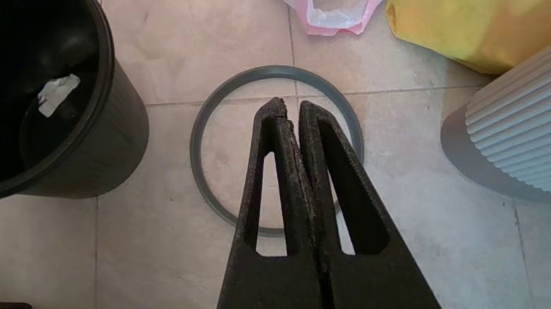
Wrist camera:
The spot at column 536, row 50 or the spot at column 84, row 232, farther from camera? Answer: the spot at column 84, row 232
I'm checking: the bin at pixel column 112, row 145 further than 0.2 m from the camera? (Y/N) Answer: Y
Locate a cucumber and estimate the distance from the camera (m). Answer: no cucumber in this image
